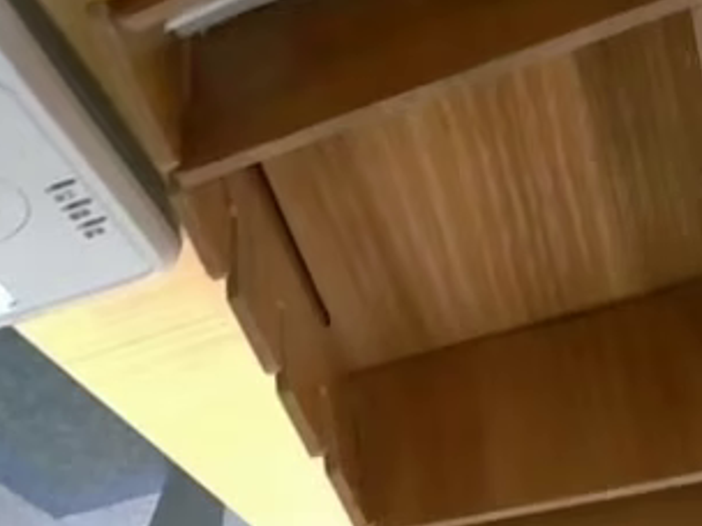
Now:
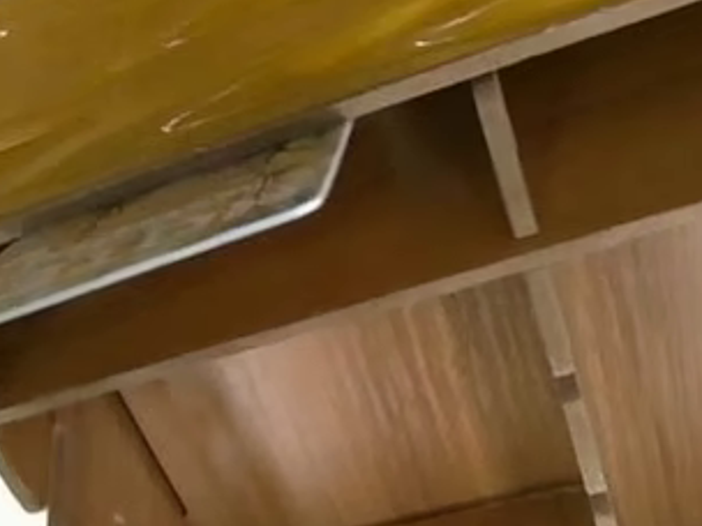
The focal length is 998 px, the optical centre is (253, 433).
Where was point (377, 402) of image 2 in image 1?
[519, 202]
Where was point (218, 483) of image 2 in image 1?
[361, 289]
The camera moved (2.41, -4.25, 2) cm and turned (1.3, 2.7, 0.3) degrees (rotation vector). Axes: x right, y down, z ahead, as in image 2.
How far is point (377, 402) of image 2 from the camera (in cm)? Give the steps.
Same point in image 1: (519, 202)
Lens distortion: small
With the camera's turn undone = (519, 202) rotated by (-1.3, -2.7, -0.3) degrees = (467, 227)
Disparity in y = 227 - 402 = -175 px
Pixels from centre = 227 - 433 = -206 px
Depth = (focal length · move down - pixels from centre · move ahead) / disparity = (998 · (-4.25) - (-206) · 2) / (-175) = (-4241.5 - (-412)) / (-175) = -3829.5 / (-175) = 21.9 cm
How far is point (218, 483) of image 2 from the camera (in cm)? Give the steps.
Same point in image 1: (361, 289)
Lens distortion: small
With the camera's turn undone = (361, 289) rotated by (-1.3, -2.7, -0.3) degrees = (313, 312)
Disparity in y = 312 - 483 = -171 px
Pixels from centre = 312 - 433 = -121 px
Depth = (focal length · move down - pixels from centre · move ahead) / disparity = (998 · (-4.25) - (-121) · 2) / (-171) = (-4241.5 - (-242)) / (-171) = -3999.5 / (-171) = 23.4 cm
